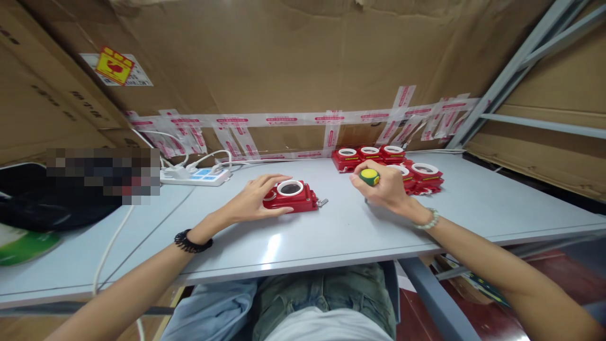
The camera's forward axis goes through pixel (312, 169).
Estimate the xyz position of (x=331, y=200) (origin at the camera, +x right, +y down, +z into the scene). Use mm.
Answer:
(46, 98, 354)

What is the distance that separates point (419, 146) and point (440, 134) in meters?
0.079

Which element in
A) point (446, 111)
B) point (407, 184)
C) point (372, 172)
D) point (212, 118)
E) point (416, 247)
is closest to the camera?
point (372, 172)

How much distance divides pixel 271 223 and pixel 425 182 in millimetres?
370

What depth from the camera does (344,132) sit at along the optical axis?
0.466 meters

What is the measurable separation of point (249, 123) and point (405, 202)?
1.440ft

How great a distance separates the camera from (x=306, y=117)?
0.410m

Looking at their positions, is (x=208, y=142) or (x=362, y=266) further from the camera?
(x=208, y=142)

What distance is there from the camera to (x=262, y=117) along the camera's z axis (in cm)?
40.3

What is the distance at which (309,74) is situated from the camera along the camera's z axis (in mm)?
341

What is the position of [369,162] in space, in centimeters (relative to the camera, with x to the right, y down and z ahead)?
(9.4, -1.4, 24.4)

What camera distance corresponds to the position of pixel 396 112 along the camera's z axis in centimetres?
42.8

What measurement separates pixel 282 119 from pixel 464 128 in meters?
0.618

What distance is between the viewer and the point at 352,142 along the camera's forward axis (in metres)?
0.510

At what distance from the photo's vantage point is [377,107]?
1.347ft

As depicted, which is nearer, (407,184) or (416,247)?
(416,247)

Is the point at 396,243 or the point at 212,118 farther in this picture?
the point at 212,118

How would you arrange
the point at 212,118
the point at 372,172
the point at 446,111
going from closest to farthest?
the point at 372,172
the point at 212,118
the point at 446,111

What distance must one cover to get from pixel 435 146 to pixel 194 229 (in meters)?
0.804

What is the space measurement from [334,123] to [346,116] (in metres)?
0.041

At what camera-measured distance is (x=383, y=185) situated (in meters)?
0.227

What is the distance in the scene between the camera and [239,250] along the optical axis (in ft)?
0.841

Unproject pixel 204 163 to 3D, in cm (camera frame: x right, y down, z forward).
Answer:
(-42.6, -3.0, 59.2)
